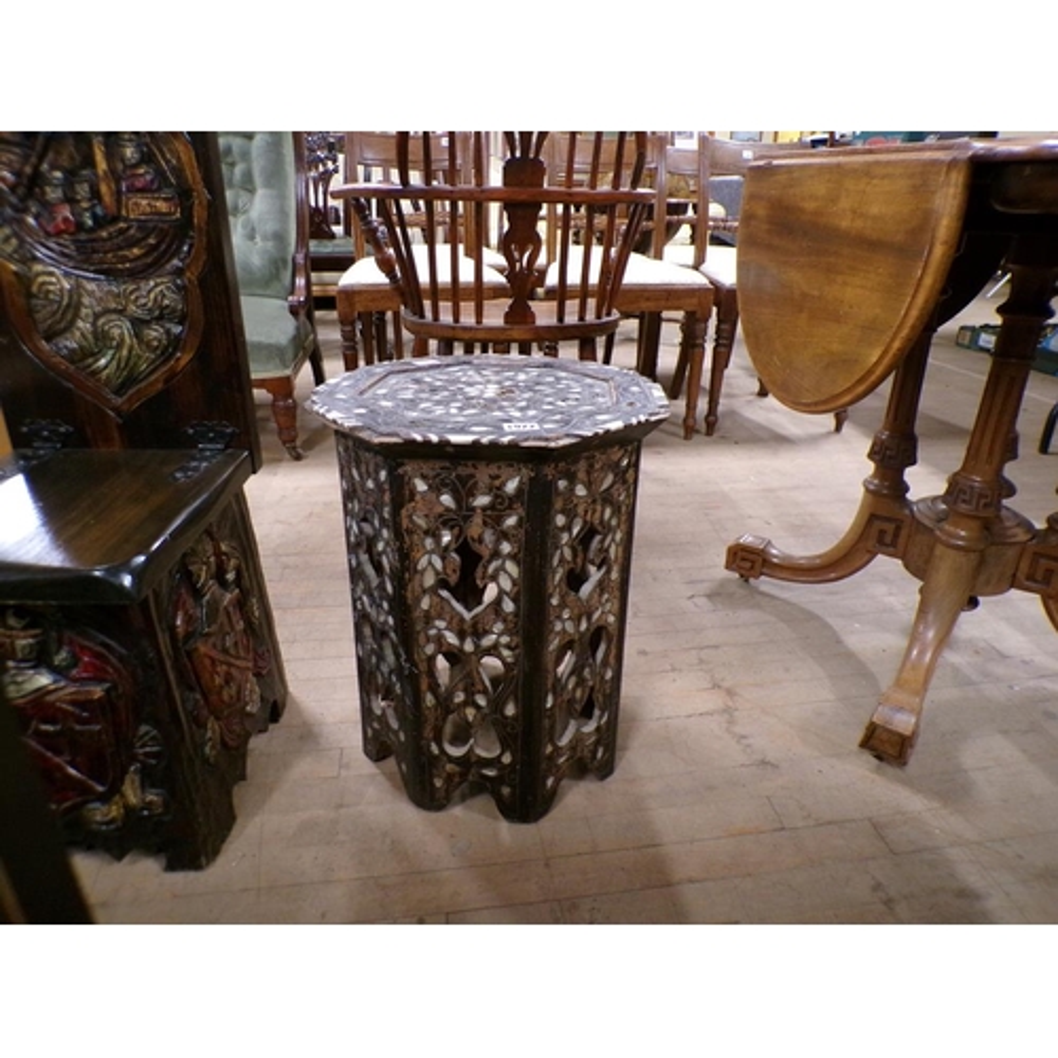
**Figure out the length of the dark wood table at 491,563.**
54 cm.

**Give your best guess for how wide the dark wood table at 491,563 is.**
32 cm.

